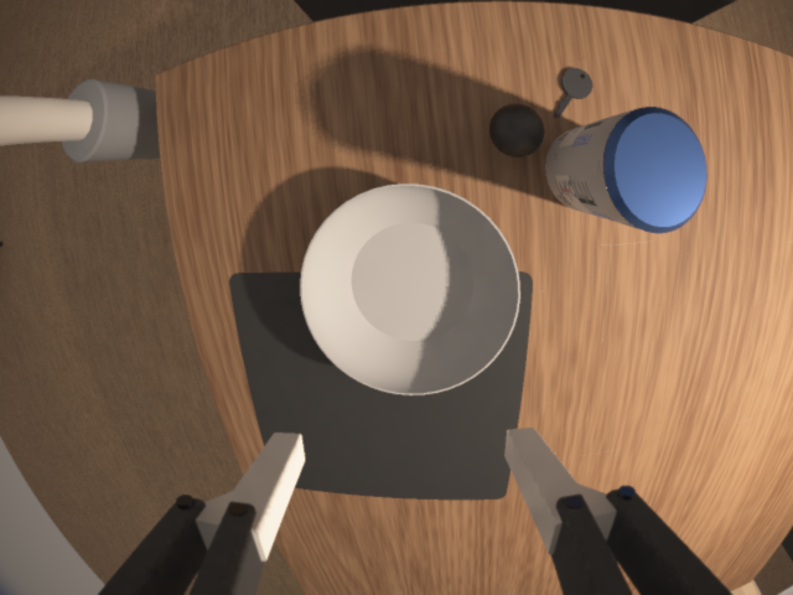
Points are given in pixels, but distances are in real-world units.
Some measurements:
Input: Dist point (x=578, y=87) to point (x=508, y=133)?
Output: 3.3 in.
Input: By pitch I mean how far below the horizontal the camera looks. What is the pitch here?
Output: 71°.
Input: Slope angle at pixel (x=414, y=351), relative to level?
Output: 33°.
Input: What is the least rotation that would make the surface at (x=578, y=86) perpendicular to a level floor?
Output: 90°.
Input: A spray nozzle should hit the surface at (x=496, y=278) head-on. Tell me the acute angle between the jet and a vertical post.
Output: 42°.
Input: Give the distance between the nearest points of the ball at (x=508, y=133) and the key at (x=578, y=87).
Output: 0.8 in.
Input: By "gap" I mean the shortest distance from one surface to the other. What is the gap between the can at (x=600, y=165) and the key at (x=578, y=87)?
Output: 0.5 in.
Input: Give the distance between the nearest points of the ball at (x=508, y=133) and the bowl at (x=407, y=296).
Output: 1.8 in.
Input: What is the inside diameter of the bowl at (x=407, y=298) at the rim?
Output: 6.1 in.
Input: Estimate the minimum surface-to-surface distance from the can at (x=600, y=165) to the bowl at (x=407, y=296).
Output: 2.1 in.
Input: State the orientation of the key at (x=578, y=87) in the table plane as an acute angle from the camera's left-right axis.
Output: 78°.
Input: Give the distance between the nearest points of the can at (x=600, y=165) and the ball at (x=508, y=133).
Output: 0.4 in.
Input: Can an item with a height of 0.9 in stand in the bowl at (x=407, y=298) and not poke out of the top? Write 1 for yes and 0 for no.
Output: 1
